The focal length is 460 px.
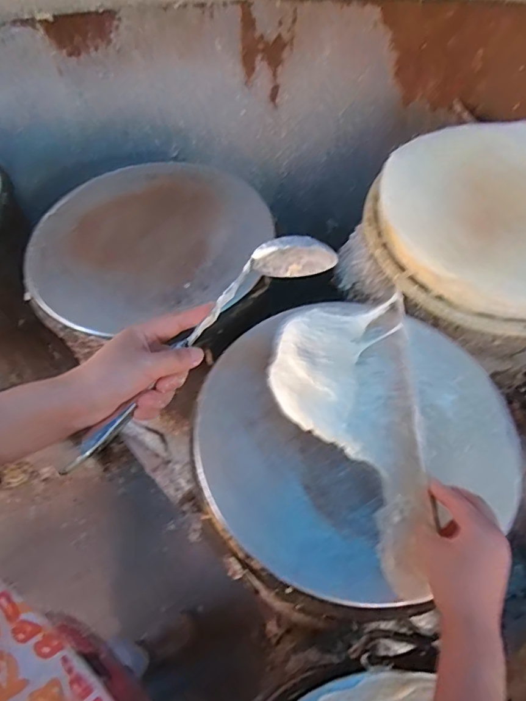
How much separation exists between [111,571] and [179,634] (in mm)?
277

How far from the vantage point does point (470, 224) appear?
0.68 meters

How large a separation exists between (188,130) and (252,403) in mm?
742

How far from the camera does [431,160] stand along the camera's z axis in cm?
74.0

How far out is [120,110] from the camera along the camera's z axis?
979 millimetres

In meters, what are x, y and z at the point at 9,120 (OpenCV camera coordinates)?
(-0.537, -0.487, 0.984)

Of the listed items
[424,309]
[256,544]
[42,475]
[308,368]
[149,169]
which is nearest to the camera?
[256,544]

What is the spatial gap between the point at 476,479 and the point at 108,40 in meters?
0.97

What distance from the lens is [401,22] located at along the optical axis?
2.763 feet

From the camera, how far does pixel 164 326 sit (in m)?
0.42

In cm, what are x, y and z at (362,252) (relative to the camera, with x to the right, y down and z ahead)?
(16.1, -16.0, 75.4)

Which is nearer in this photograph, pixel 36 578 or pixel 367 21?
pixel 367 21

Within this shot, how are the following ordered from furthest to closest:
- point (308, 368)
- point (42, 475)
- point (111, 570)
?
1. point (42, 475)
2. point (111, 570)
3. point (308, 368)

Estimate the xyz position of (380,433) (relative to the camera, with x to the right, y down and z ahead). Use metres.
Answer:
(0.137, 0.097, 0.543)

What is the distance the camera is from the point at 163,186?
0.77 metres

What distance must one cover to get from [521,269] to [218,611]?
1.05 metres

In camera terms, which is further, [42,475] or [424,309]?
[42,475]

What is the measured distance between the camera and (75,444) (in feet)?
4.03

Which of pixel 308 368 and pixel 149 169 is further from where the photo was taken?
pixel 149 169

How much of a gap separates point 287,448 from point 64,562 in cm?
110.2

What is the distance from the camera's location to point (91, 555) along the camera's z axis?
132.7 centimetres

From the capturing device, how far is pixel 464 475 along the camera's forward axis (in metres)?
0.52

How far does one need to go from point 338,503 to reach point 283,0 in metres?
0.87
